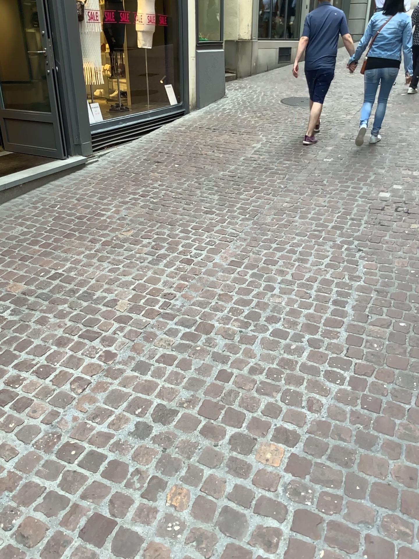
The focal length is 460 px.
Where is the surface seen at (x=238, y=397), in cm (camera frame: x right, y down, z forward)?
(13, 57, 212)

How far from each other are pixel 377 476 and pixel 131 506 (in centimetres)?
91

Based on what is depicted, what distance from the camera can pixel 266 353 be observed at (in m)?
2.38

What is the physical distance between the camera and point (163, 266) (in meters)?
3.20

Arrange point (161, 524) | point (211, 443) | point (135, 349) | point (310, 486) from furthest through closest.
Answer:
point (135, 349)
point (211, 443)
point (310, 486)
point (161, 524)

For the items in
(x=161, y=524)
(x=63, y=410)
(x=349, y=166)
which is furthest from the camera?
(x=349, y=166)

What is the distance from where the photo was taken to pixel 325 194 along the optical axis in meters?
4.29

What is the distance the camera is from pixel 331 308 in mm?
2703

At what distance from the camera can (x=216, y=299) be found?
9.30 feet

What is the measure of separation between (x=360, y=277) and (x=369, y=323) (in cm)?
51

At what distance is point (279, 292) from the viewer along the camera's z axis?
2.87 metres

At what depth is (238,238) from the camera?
3.56 m

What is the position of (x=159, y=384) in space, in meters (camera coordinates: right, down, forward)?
(-0.24, 0.53, 2.21)

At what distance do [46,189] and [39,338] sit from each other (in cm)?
240

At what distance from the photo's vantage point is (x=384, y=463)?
1.77 metres

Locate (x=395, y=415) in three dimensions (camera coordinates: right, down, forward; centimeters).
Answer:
(80, 60, 198)

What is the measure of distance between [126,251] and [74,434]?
1.68 meters

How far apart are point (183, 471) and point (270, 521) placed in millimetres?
370

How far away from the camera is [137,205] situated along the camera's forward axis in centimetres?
416

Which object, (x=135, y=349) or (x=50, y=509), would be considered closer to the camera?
(x=50, y=509)

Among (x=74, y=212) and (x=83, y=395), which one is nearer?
(x=83, y=395)

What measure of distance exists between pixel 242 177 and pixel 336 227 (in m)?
1.42
